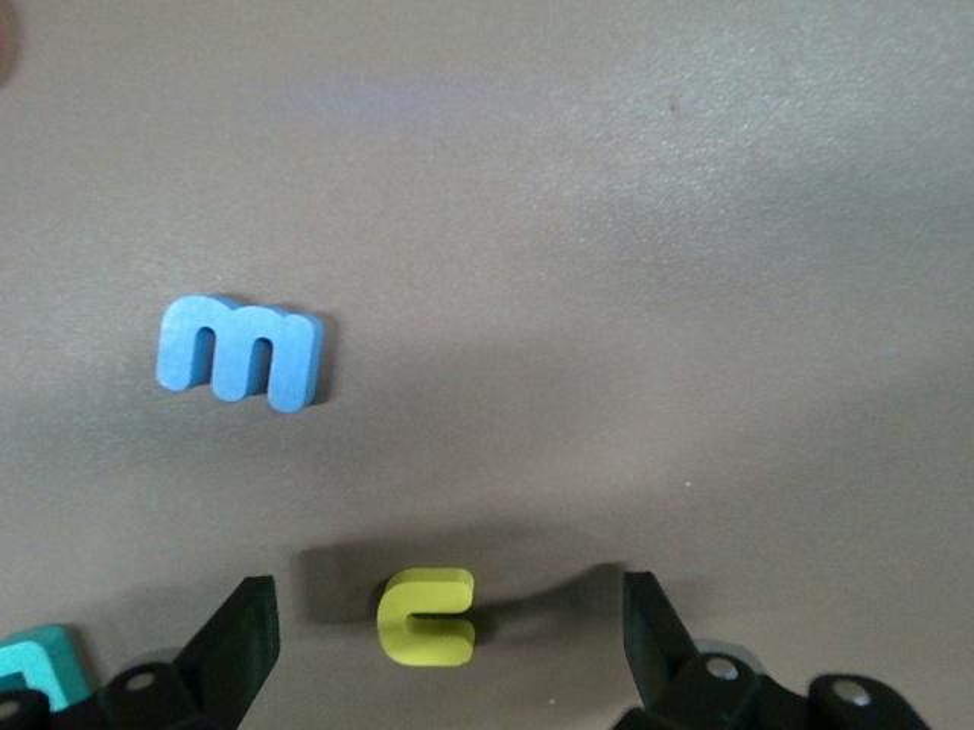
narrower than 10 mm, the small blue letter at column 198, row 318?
no
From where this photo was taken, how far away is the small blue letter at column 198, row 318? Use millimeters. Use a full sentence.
Along the camera's viewing axis, the small blue letter at column 198, row 318 is 140 mm out.
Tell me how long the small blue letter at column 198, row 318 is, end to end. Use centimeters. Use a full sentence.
Measured end to end, the small blue letter at column 198, row 318 is approximately 3.8 cm.
